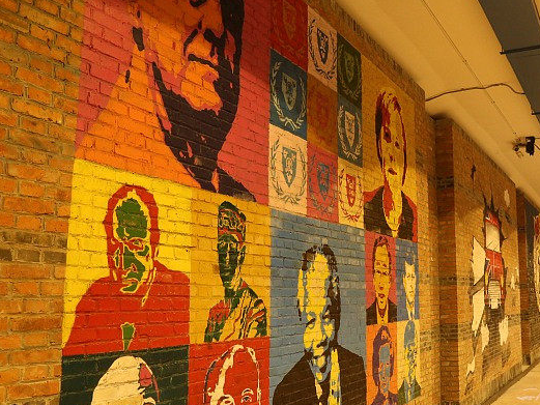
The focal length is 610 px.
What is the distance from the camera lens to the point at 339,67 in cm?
519

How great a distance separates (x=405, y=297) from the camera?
20.7 feet

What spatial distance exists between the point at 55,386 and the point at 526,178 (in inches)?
480

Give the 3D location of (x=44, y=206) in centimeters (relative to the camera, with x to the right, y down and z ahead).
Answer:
(-93, 2, 262)

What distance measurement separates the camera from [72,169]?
276cm

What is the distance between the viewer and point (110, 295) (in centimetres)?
291

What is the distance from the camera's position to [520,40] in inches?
220

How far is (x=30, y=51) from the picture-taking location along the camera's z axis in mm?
2627

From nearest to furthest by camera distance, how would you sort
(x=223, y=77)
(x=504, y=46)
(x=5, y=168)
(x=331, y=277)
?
(x=5, y=168) < (x=223, y=77) < (x=331, y=277) < (x=504, y=46)

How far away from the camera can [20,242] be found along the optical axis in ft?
8.30

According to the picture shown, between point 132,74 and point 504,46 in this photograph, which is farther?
point 504,46

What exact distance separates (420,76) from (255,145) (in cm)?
364

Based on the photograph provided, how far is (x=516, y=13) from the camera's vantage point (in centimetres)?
506

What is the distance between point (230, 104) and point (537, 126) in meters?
6.84

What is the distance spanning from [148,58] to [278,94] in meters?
1.29

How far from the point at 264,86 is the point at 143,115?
1220mm

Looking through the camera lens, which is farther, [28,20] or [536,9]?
[536,9]

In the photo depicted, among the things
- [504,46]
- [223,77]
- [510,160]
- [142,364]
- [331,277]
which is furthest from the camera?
[510,160]

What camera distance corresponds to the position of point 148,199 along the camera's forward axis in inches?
125

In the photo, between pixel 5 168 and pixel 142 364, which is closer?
pixel 5 168

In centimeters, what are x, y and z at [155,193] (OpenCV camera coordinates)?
(-58, -5, 321)

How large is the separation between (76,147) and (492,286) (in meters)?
8.79

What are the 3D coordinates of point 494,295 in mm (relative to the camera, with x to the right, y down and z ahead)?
(3876, 1609, 10121)
